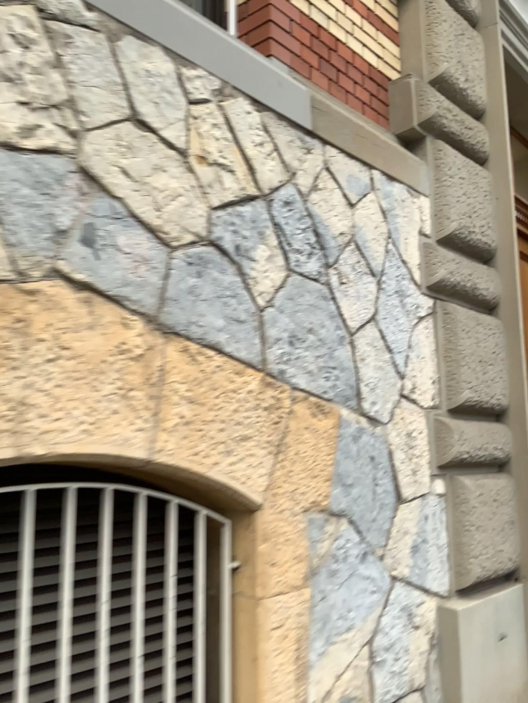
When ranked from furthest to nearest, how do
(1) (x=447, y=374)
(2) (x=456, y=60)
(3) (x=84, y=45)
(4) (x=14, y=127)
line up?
(2) (x=456, y=60) > (1) (x=447, y=374) > (3) (x=84, y=45) > (4) (x=14, y=127)

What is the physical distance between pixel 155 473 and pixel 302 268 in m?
0.91

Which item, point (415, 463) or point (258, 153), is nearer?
point (258, 153)

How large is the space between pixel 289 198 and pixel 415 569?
151 centimetres

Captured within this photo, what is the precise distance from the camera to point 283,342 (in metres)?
2.25

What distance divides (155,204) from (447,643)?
6.82ft

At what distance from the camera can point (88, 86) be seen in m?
1.76

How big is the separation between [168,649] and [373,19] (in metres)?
2.84

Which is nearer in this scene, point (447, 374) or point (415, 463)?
point (415, 463)

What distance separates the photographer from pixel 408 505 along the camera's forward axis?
275 cm

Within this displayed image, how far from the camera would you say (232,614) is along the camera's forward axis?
2.05 metres

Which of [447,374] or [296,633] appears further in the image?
[447,374]

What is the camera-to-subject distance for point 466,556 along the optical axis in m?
2.90

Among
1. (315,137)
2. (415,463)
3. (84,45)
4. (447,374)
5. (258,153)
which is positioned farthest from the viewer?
(447,374)

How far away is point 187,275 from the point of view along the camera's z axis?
6.45ft

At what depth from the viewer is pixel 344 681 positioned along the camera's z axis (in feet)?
7.56

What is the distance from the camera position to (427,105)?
3.21 metres

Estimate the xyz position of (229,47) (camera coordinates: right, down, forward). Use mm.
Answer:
(-117, -1021, 2272)

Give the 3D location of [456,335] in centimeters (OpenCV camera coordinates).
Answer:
(87, -7, 306)

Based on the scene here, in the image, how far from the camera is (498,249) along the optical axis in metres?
3.35

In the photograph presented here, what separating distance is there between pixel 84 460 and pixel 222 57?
1.37 metres

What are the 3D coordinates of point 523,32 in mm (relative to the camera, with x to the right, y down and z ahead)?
(1540, -1895, 3998)

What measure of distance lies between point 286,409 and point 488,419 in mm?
1337
